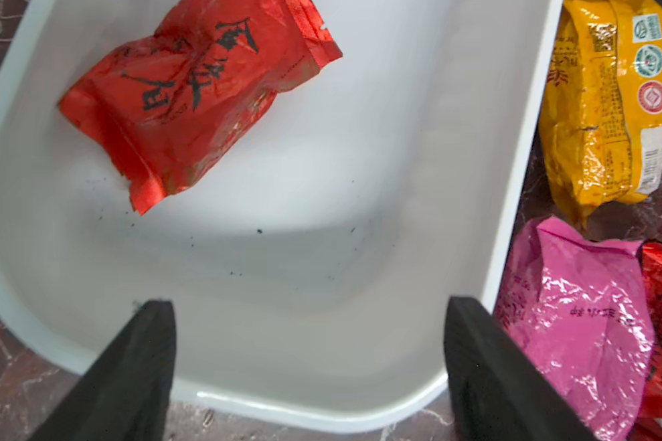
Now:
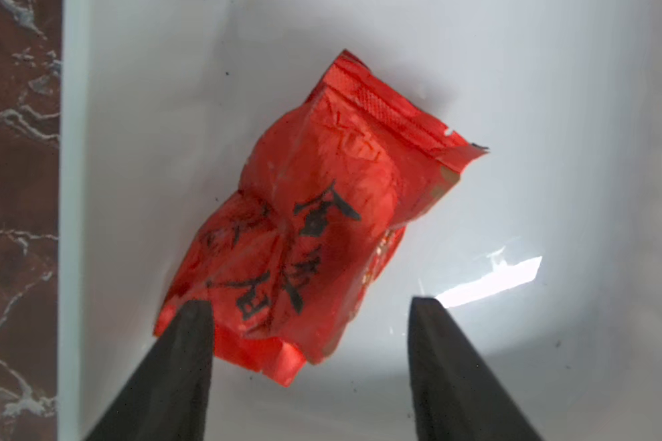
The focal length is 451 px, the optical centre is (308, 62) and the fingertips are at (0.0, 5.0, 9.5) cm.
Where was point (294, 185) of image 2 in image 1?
[220, 10]
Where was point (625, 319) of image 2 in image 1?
[399, 211]
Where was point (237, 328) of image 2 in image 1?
[134, 118]
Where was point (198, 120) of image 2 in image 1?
out of view
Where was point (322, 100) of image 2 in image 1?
out of view
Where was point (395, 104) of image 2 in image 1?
out of view
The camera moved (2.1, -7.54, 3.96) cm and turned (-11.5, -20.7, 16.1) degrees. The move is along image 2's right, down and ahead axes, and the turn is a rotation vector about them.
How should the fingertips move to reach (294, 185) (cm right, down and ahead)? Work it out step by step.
Same point in image 1: (220, 10)
Lens distortion: small
With the camera's turn undone = (220, 10) rotated by (11.5, 20.7, -16.1) degrees = (358, -79)
Parallax in y = -79 − 185 = -264 px
Pixels from centre = -79 − 62 = -141 px
Depth = (focal length × move down − pixels from centre × move ahead) / parallax = (451 × (-7.54) − (-141) × 3.96) / (-264) = (-3400.54 − (-558.36)) / (-264) = -2842.18 / (-264) = 10.8 cm
Right of the camera = (x − centre x) × depth / focal length = (294 − 308) × 10.8 / 451 = -0.3 cm
Down from the camera = (y − centre y) × depth / focal length = (185 − 62) × 10.8 / 451 = 2.9 cm
From the fingertips = (right, down, depth) − fingertips = (-0.3, 2.9, 10.8) − (0.0, 5.0, 9.5) = (-0.3, -2.1, 1.3) cm
Would closing now pinch that exact spot? no
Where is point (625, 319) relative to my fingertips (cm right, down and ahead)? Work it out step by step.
Same point in image 1: (399, 211)
Lens distortion: small
With the camera's turn undone = (399, 211) rotated by (11.5, 20.7, -16.1) degrees = (613, 73)
Parallax in y = 73 − 319 = -246 px
Pixels from centre = 73 − 62 = 11 px
Depth = (focal length × move down − pixels from centre × move ahead) / parallax = (451 × (-7.54) − 11 × 3.96) / (-246) = (-3400.54 − 43.56) / (-246) = -3444.1 / (-246) = 14.0 cm
Right of the camera ≈ 9.9 cm
Down from the camera ≈ 7.5 cm
From the fingertips = (right, down, depth) − fingertips = (9.9, 7.5, 14.0) − (0.0, 5.0, 9.5) = (9.9, 2.5, 4.5) cm
Would closing now pinch that exact spot? no
